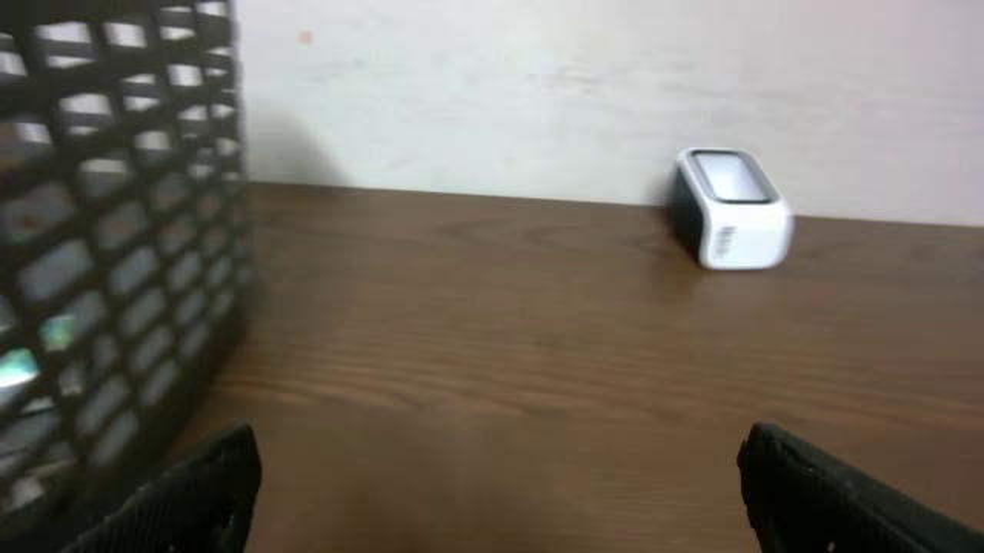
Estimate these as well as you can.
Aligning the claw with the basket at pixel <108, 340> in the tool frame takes 168mm left and 47mm down.
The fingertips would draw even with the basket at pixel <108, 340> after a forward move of 110mm.
